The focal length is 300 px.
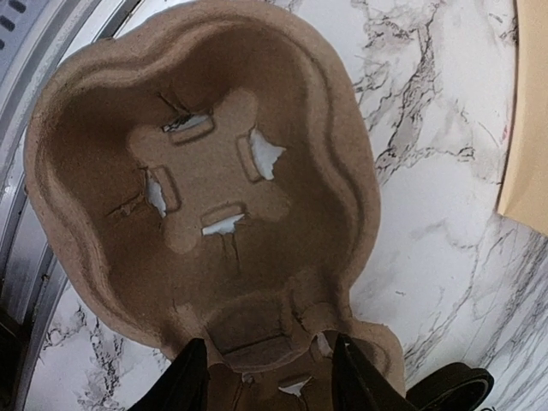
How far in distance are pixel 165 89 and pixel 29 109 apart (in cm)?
8.7

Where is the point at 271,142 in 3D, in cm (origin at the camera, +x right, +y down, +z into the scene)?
(0.2, -2.2, 10.8)

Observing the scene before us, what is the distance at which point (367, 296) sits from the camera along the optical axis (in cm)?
14.5

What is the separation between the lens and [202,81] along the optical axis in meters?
0.091

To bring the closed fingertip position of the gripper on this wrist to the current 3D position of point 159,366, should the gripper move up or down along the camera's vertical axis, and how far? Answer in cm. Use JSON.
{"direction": "down", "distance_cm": 4.1}

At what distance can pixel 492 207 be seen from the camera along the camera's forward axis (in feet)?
0.464

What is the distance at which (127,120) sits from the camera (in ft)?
0.321

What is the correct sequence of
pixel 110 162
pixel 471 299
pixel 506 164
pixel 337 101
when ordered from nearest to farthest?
pixel 337 101 → pixel 110 162 → pixel 506 164 → pixel 471 299

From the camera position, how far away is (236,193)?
0.401 ft

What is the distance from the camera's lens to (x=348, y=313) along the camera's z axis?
97 mm

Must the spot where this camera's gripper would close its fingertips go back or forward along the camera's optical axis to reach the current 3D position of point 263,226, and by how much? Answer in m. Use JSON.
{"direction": "forward", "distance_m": 0.028}

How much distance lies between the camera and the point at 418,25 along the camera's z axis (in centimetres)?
11.2

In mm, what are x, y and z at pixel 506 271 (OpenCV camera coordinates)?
(169, 48, 157)

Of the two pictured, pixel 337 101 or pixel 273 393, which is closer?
pixel 337 101

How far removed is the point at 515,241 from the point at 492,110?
9.3cm

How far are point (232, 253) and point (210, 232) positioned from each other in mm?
18

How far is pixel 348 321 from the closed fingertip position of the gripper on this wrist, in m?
0.030

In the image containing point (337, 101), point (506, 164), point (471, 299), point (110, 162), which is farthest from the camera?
point (471, 299)

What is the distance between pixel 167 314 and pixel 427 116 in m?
0.142

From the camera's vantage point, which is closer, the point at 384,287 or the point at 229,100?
the point at 229,100

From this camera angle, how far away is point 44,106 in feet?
0.219

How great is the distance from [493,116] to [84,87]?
0.190 m

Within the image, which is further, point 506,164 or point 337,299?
point 506,164

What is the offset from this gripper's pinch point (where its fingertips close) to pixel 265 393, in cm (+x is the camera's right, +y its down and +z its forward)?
(-0.2, 6.2, 5.8)

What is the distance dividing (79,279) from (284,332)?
71 millimetres

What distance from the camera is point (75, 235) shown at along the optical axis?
0.257 ft

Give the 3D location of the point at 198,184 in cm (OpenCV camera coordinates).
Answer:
(-2.8, -0.8, 12.0)
